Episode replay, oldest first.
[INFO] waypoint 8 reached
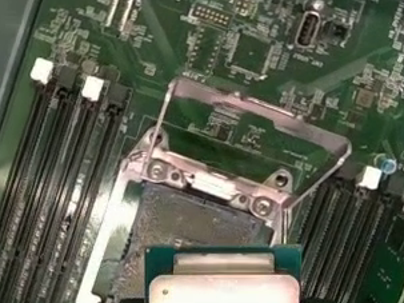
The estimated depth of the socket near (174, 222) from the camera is 22.6 centimetres.
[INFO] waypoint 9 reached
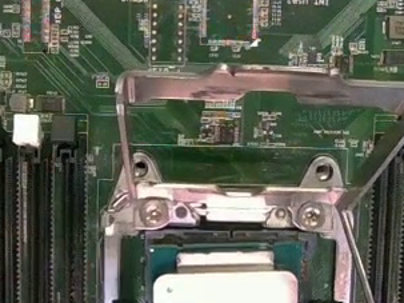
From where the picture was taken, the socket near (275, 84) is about 15.9 centimetres away.
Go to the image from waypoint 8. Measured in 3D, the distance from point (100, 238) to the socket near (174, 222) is 3.2 centimetres.
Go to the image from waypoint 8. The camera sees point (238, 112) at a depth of 22.2 centimetres.
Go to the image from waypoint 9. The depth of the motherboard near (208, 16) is 15.6 centimetres.
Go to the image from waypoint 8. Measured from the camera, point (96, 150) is 21.8 centimetres away.
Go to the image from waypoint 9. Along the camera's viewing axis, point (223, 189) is 15.7 centimetres out.
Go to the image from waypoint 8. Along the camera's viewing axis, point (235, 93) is 22.0 centimetres out.
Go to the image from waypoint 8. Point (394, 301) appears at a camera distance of 20.5 centimetres.
